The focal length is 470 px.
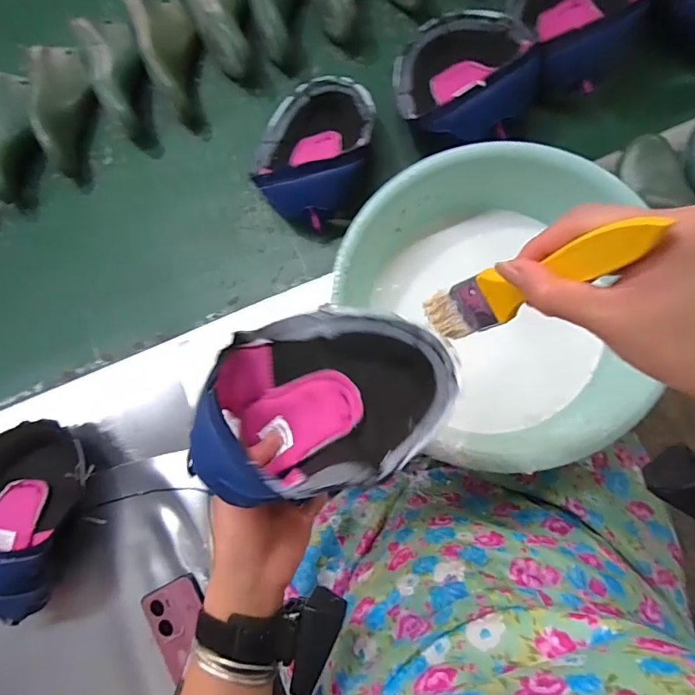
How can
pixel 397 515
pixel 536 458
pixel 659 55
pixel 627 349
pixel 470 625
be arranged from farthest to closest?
pixel 659 55 → pixel 397 515 → pixel 536 458 → pixel 470 625 → pixel 627 349

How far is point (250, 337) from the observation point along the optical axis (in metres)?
0.38

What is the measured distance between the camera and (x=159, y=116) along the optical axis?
0.68 m

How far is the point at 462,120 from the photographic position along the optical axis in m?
0.55

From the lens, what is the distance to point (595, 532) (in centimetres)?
43.7

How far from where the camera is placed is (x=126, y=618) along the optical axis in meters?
0.54

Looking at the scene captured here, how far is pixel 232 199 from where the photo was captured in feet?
2.11

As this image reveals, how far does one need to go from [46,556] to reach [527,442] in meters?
0.51

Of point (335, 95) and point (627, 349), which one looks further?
point (335, 95)

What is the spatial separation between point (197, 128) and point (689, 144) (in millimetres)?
607

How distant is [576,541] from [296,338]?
0.30 m

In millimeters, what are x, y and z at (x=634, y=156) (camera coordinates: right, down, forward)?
(325, -216, 547)

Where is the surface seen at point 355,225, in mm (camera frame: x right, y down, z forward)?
(7, -120, 466)

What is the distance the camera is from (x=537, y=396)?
51.0 centimetres

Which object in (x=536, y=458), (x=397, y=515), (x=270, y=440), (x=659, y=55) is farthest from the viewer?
(x=659, y=55)

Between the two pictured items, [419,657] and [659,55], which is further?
[659,55]

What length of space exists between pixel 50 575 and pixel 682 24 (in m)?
0.93

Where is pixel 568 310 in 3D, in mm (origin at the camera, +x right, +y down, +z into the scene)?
(111, -18, 238)

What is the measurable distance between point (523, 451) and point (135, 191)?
61.4cm

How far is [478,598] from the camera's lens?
0.34 m

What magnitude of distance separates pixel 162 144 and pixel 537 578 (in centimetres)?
69.5

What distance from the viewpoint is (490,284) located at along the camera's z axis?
0.29 m
